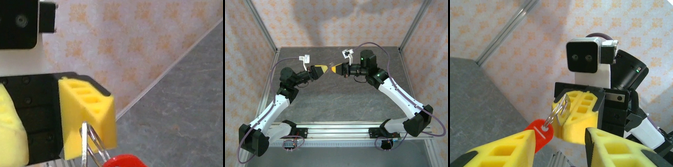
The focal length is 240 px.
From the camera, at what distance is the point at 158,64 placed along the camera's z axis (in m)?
0.793

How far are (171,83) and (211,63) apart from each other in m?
0.107

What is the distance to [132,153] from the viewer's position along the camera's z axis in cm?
58.2

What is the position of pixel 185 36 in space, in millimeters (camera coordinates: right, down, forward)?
(228, -146, 791)

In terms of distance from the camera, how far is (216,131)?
49.3cm

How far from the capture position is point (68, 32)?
0.649 metres

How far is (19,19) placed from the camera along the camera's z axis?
0.540 feet

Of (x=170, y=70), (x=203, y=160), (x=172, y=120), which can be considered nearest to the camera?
(x=203, y=160)

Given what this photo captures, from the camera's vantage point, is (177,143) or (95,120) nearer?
(95,120)

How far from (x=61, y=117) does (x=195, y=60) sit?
0.577 metres

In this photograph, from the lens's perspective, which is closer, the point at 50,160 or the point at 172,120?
the point at 50,160

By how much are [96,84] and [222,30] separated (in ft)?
2.043

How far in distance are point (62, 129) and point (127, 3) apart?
0.580m

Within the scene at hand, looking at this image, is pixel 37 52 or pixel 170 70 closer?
pixel 37 52

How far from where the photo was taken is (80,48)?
2.224 feet

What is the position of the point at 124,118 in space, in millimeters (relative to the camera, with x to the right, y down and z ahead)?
(35, 101, 690)

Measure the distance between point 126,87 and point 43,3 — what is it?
619 mm

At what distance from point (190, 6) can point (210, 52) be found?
0.181 metres

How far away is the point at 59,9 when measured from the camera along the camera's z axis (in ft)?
2.039

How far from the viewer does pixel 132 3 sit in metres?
0.689

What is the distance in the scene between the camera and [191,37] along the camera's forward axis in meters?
0.800

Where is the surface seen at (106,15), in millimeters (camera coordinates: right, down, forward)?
(-14, -185, 675)

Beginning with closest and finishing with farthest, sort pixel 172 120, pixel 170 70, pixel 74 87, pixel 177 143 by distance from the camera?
pixel 74 87 < pixel 177 143 < pixel 172 120 < pixel 170 70
